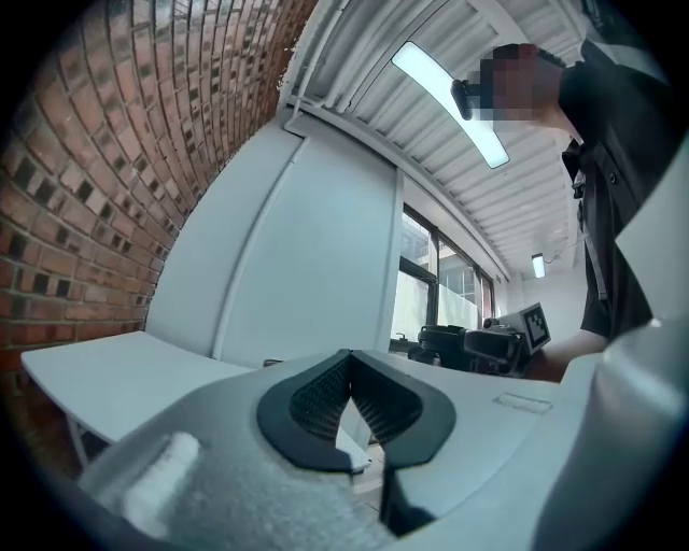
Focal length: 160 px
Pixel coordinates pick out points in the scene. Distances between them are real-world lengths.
Going straight from pixel 383,245 to pixel 322,193 covers 60.0 cm.
From where the picture was taken, pixel 206,259 is about 66.2 cm away.
From the lens, pixel 451,160 is about 149.9 cm away.
The distance of pixel 313,172 from pixel 370,319 is about 111.5 cm.
Straight-line distance, pixel 208,310 to pixel 206,259: 25.1 cm.
Seen from the camera, of pixel 322,193 and pixel 208,310 the further one is pixel 322,193.
Taking pixel 370,319 as the reference, pixel 383,245 is farther away by 18.3 cm.
The z-distance from the camera to pixel 313,172 is 106.5 cm.
